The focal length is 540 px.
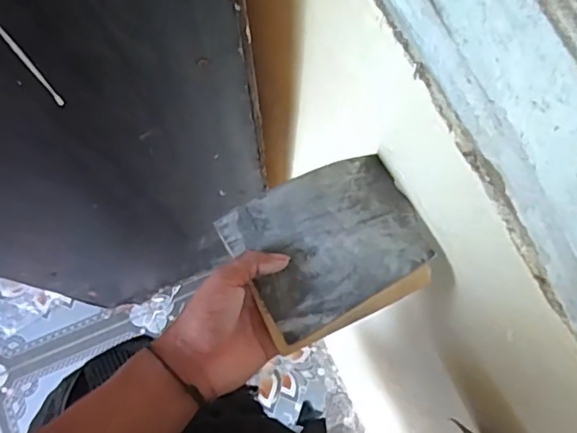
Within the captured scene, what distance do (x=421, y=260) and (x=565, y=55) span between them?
0.216m

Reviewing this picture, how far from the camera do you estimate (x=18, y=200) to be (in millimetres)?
633

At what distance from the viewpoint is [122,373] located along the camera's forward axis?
0.357 m

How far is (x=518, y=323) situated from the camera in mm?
352

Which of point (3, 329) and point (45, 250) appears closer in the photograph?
point (45, 250)

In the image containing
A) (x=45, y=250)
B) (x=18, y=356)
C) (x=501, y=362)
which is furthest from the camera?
(x=18, y=356)

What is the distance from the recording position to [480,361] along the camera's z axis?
440mm

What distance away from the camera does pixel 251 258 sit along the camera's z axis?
39.2cm

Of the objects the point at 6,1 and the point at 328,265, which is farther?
the point at 328,265

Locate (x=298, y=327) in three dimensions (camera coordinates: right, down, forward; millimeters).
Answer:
(7, 84, 409)

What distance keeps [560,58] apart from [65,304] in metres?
1.342

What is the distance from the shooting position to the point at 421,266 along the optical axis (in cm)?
40.9

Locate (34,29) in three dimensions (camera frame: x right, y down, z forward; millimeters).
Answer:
(-171, -125, 365)

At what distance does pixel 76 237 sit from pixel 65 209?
0.129 m

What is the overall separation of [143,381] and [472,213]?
9.46 inches

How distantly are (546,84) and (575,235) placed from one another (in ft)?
0.237

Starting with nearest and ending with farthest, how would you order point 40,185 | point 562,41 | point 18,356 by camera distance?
point 562,41 → point 40,185 → point 18,356

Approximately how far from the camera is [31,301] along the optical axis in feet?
4.365

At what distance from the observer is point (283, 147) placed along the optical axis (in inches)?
33.49

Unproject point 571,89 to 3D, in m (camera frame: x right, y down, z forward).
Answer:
(0.115, -0.051, 0.220)

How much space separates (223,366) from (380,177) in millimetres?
196

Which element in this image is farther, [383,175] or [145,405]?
[383,175]

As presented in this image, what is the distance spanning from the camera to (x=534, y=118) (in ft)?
0.815
